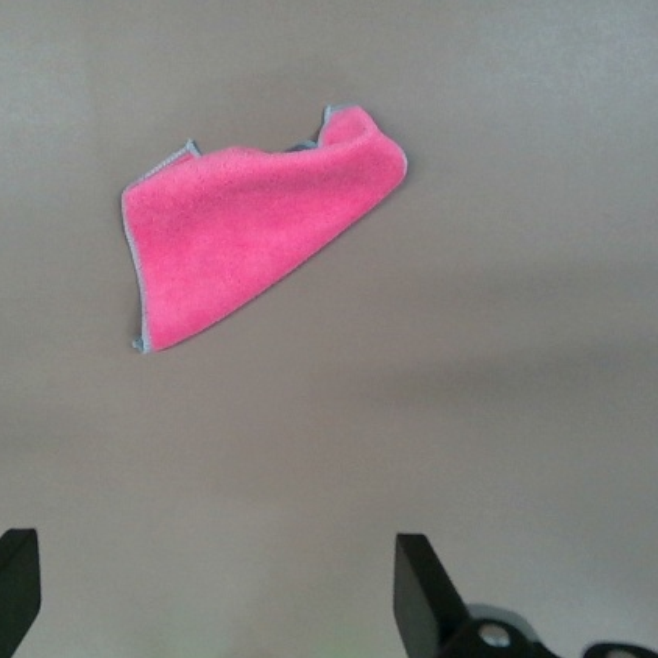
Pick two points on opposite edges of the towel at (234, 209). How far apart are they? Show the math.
True size ≈ 23.6 cm
Edge pixels: (137, 279), (367, 115)
Size in the image = √((367 - 137)² + (279 - 115)²) = 282 px
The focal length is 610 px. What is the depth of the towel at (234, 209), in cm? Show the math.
Distance from the camera = focal length × true size / size in the image = 610 × 23.6 / 282 = 51.0 cm
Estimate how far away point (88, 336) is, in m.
0.542
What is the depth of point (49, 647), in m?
0.623
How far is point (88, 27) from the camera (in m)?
0.480
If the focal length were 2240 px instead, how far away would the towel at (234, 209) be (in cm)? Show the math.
Distance from the camera = focal length × true size / size in the image = 2240 × 23.6 / 282 = 187.5 cm
